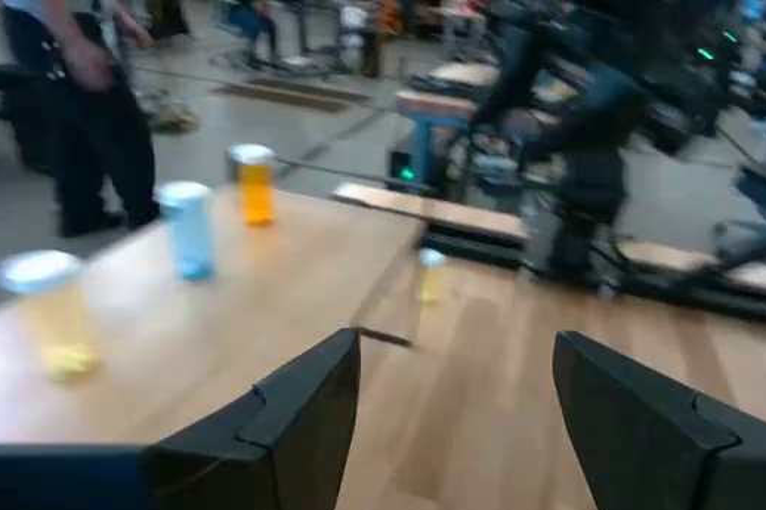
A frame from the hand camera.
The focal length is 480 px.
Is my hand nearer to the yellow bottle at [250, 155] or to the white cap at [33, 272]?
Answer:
The white cap.
